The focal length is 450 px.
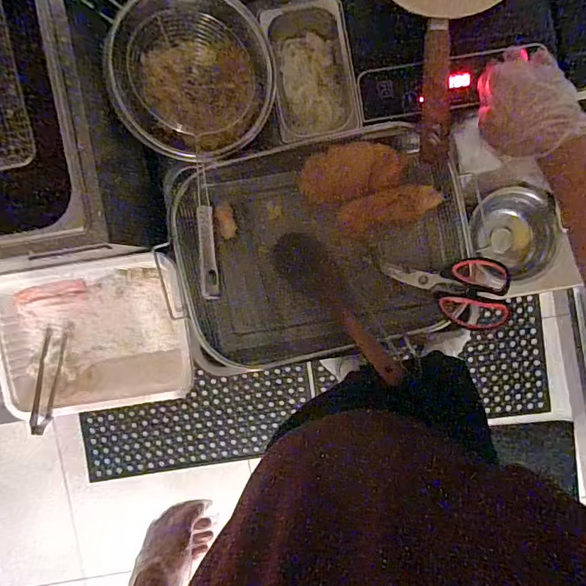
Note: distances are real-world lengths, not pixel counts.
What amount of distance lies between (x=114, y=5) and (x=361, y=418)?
1.769 feet

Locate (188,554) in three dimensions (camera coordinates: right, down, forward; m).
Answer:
(-0.141, 0.363, 0.645)

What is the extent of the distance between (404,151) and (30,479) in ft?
5.772

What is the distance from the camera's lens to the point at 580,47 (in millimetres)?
567

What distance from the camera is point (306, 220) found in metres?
0.651

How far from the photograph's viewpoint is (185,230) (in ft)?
2.002

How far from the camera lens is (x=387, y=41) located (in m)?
0.565

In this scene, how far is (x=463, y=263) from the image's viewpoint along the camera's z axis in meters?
0.575

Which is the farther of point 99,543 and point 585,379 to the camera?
point 99,543

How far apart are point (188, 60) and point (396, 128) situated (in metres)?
0.276

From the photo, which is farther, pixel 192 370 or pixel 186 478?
pixel 186 478

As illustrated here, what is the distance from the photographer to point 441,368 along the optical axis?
546mm

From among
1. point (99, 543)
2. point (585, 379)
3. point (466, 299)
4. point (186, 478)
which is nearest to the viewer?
point (585, 379)

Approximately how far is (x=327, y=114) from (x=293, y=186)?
10.8 centimetres

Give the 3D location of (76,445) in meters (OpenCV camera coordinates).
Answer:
(-0.756, 0.545, 1.705)

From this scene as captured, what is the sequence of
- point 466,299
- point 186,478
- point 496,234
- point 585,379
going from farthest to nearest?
point 186,478
point 496,234
point 466,299
point 585,379

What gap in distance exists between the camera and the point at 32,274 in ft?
2.229

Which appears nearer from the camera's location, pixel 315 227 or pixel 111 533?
pixel 315 227

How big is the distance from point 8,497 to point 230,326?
1.534 m

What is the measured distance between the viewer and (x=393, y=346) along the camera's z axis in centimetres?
57.6

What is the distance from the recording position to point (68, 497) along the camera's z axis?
1.710 meters

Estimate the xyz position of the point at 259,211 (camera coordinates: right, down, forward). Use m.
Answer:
(-0.043, -0.114, 0.648)
